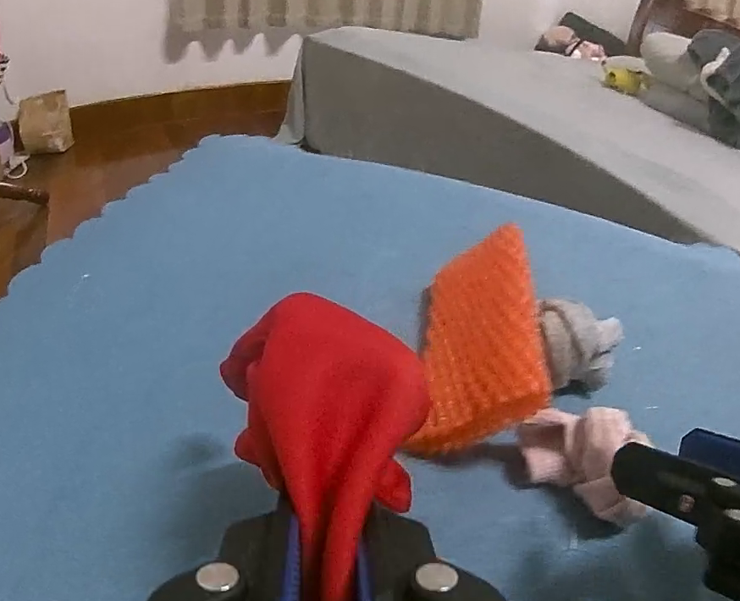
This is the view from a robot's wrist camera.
Quick one: depth of the spot at pixel (151,64) (centimetres)? Roughly is fine. Write numbers in words. -> Two hundred one centimetres
Quick one: depth of the spot at pixel (179,105) (centimetres)? Roughly is fine. Write numbers in words. -> Two hundred sixteen centimetres
Quick one: depth of the spot at pixel (558,345) (centimetres)? Roughly is fine. Write numbers in words. -> Twenty-two centimetres
Quick one: depth of the spot at pixel (363,129) (centimetres)? Roughly is fine. Write numbers in words. -> One hundred sixty centimetres
